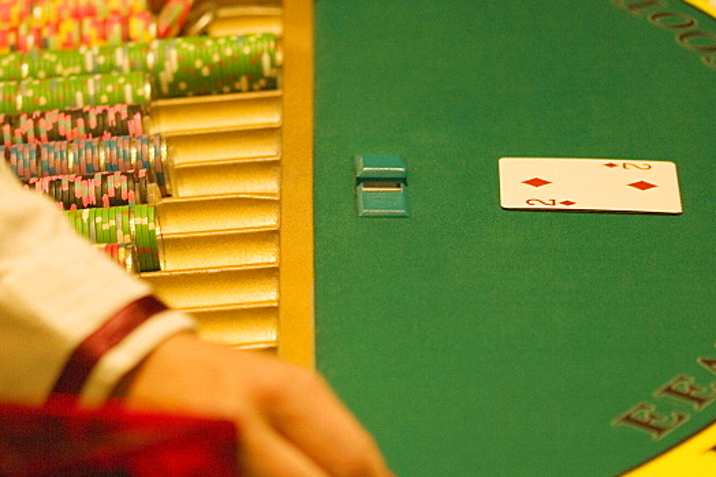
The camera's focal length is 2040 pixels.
Query: What is the length of the card in top corner of table at pixel column 589, row 185 at its widest or tallest, whichever is longer?
Result: about 9.1 centimeters
Query: Give the 3D distance separating the shirt cuff at pixel column 119, row 347 and the card in top corner of table at pixel column 589, row 185.
Result: about 33.0 centimeters
Query: Which is the far one, the shirt cuff at pixel column 119, row 347 or the card in top corner of table at pixel column 589, row 185?
Result: the card in top corner of table
